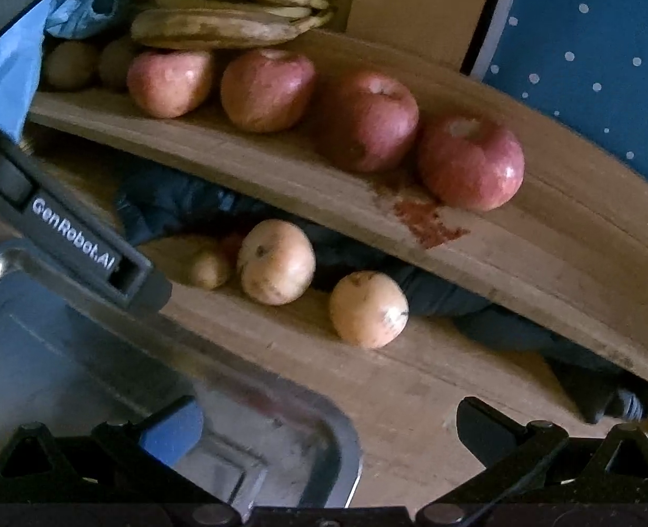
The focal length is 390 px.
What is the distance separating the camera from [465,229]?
0.763 ft

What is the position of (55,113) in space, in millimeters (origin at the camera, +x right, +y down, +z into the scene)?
(-230, -136, 263)

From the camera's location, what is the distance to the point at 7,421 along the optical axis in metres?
0.16

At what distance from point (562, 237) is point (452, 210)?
0.303ft

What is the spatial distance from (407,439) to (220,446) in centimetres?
10.5

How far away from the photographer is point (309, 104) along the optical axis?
248mm

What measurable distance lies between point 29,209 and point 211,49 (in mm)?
200

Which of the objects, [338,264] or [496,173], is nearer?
[496,173]

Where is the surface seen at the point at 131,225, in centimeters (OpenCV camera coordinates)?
(-14.3, -3.1, 26.8)

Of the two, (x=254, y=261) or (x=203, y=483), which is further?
(x=254, y=261)

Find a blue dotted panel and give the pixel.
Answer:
(639, 75)

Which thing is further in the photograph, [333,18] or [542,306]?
[333,18]

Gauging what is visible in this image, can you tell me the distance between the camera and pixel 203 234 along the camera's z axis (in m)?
0.28

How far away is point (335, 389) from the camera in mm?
221

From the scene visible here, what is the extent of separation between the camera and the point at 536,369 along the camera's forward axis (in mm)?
251

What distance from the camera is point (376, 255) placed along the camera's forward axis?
0.816 ft

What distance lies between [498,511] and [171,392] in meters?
0.19

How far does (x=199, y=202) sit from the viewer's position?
0.26m
